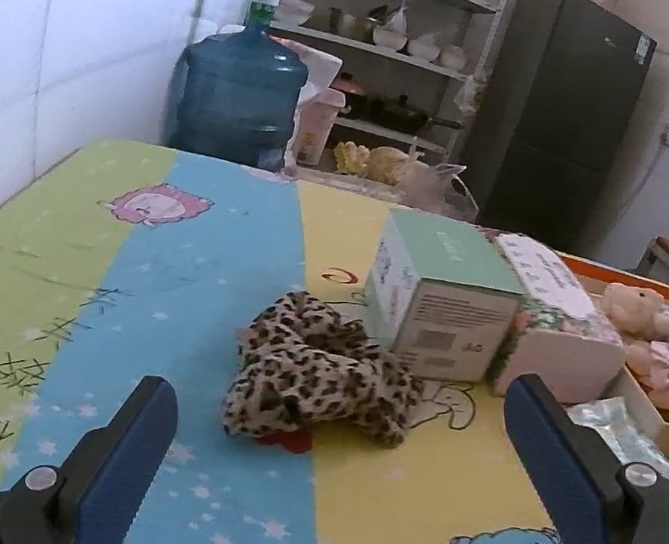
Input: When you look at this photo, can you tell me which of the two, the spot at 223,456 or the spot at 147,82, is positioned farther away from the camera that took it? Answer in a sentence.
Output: The more distant is the spot at 147,82.
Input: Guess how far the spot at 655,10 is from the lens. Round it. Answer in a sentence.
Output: It's roughly 1.69 metres from the lens.
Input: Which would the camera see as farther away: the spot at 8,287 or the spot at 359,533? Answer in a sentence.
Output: The more distant is the spot at 8,287.
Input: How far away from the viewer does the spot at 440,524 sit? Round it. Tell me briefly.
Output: 0.18 metres.
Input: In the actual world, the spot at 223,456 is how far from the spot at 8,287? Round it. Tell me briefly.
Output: approx 0.16 metres
